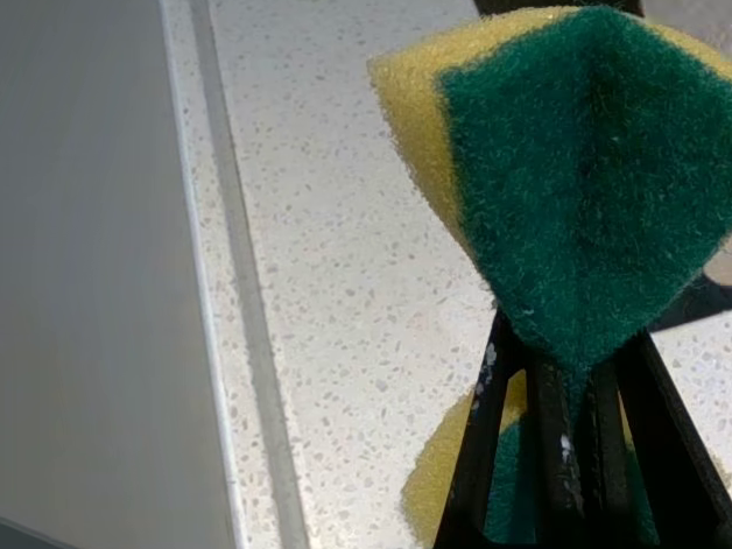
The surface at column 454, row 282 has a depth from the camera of 37 centimeters.
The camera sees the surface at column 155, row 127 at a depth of 37 centimeters.
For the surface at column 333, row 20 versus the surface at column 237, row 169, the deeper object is the surface at column 333, row 20.
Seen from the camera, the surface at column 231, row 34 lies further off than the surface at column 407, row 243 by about 12 centimeters.
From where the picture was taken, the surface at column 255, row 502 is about 28 centimeters away.
